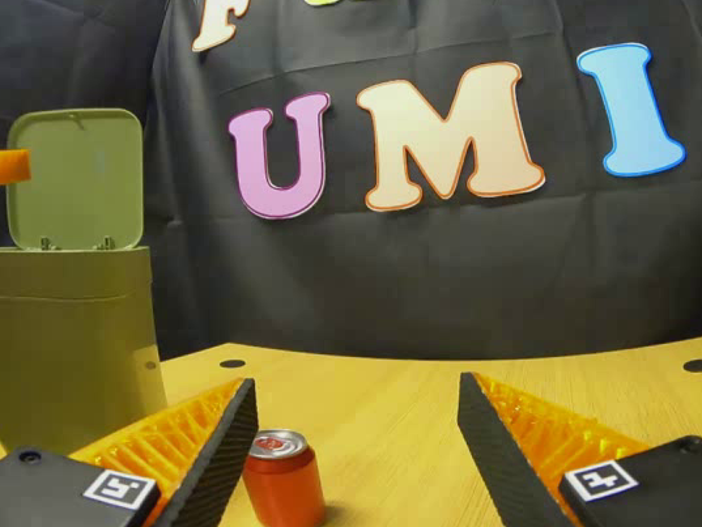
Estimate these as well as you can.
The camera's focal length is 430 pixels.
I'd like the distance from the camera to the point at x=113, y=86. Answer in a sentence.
The camera sees the point at x=113, y=86 at a depth of 998 millimeters.
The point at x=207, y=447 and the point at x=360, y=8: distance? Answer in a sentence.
From the point at x=207, y=447 to the point at x=360, y=8 it is 1015 millimeters.
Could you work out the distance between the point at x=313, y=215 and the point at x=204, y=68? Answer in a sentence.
The point at x=204, y=68 lies at a distance from the point at x=313, y=215 of about 609 millimeters.
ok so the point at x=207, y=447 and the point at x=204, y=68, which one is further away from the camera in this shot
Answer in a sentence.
Between the point at x=207, y=447 and the point at x=204, y=68, the object deeper in the scene is the point at x=204, y=68.
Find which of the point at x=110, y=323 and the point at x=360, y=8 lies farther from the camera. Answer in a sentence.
Looking at the point at x=110, y=323 and the point at x=360, y=8, the one further back is the point at x=360, y=8.
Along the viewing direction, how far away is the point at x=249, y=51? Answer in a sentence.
From where the picture was taken, the point at x=249, y=51 is about 969 millimeters away.
